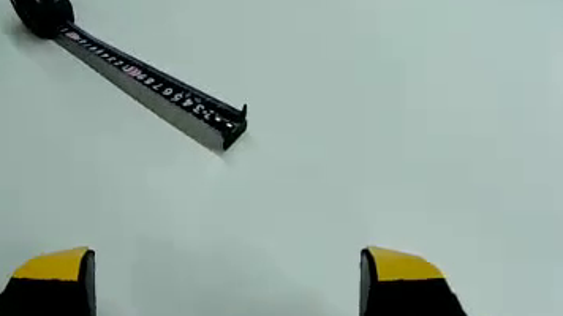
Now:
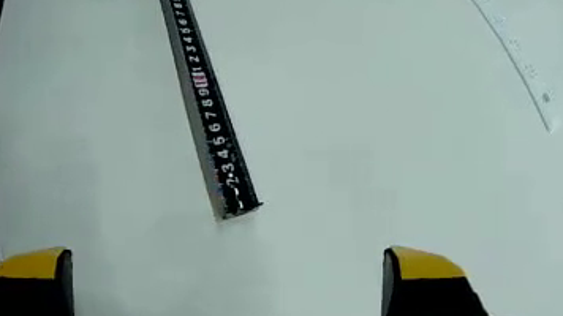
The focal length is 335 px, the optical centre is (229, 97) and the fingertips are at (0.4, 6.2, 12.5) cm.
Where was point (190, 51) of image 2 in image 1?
[112, 60]
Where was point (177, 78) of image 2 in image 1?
[113, 86]
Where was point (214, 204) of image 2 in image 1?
[203, 146]
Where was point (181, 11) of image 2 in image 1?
[87, 43]
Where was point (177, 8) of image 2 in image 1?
[83, 43]
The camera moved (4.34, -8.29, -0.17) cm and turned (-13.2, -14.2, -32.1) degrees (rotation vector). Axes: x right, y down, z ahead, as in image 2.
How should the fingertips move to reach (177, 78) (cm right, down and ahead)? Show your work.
Same point in image 1: (113, 86)
Lens distortion: small
Without the rotation = (113, 86) rotated by (13.2, 14.2, 32.1) degrees = (238, -26)
Disparity in y = -26 − 78 = -104 px
Pixels from centre = -26 − 97 = -123 px
Depth = (focal length × move down − pixels from centre × move ahead) ÷ disparity = (335 × (-8.29) − (-123) × (-0.17)) ÷ (-104) = (-2777.15 − 20.91) ÷ (-104) = -2798.06 ÷ (-104) = 26.9 cm
Right of the camera = (x − centre x) × depth ÷ focal length = (177 − 229) × 26.9 ÷ 335 = -4.2 cm
Down from the camera = (y − centre y) × depth ÷ focal length = (78 − 97) × 26.9 ÷ 335 = -1.5 cm
Offset = (right, down, depth) − fingertips = (-4.2, -1.5, 26.9) − (0.4, 6.2, 12.5) = (-4.6, -7.7, 14.4) cm
Would the fingertips close on that exact spot? no
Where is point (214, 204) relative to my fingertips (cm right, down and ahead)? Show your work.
Same point in image 1: (203, 146)
Lens distortion: small
Without the rotation = (203, 146) rotated by (13.2, 14.2, 32.1) degrees = (282, 74)
Disparity in y = 74 − 204 = -130 px
Pixels from centre = 74 − 97 = -23 px
Depth = (focal length × move down − pixels from centre × move ahead) ÷ disparity = (335 × (-8.29) − (-23) × (-0.17)) ÷ (-130) = (-2777.15 − 3.91) ÷ (-130) = -2781.06 ÷ (-130) = 21.4 cm
Right of the camera ≈ -1.0 cm
Down from the camera ≈ 7.1 cm
Offset = (right, down, depth) − fingertips = (-1.0, 7.1, 21.4) − (0.4, 6.2, 12.5) = (-1.4, 0.9, 8.9) cm
Would the fingertips close on that exact spot? no
